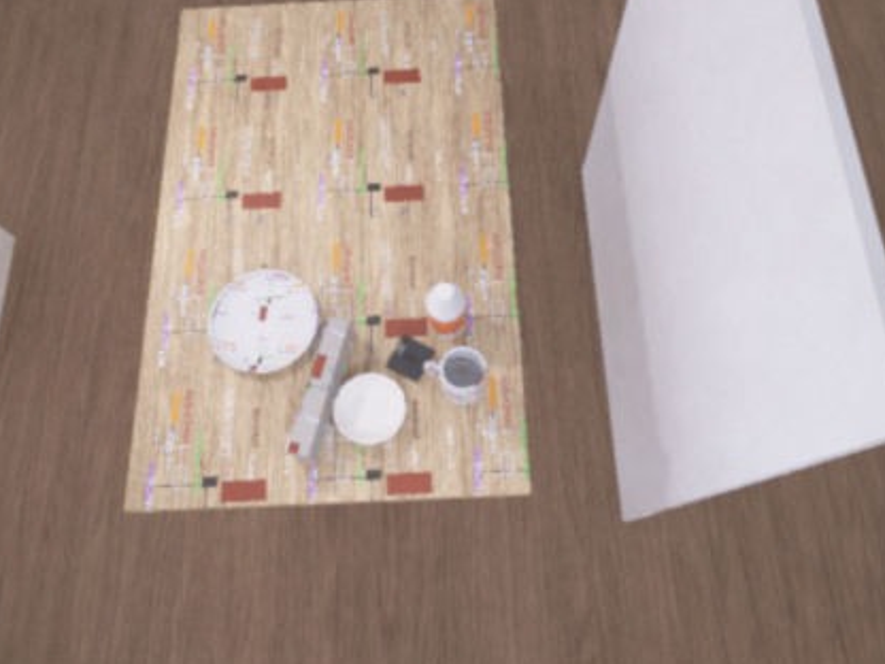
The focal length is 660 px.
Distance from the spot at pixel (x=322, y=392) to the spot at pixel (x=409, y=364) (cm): 16.4
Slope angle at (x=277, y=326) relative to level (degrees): 0
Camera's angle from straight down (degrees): 20
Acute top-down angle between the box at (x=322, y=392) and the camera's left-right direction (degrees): 76
